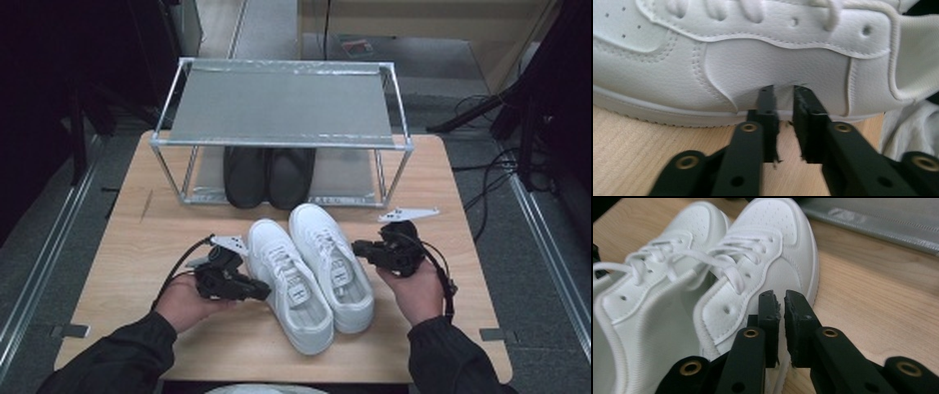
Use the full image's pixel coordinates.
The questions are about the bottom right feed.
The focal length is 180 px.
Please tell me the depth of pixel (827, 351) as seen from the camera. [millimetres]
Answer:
62 millimetres.
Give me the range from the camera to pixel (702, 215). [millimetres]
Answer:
211 millimetres.
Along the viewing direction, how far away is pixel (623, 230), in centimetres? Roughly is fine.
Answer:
36 centimetres.
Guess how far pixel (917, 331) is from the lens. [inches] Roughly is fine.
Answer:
6 inches.
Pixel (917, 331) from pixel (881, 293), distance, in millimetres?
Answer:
43 millimetres.
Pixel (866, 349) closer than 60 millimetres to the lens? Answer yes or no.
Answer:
No.
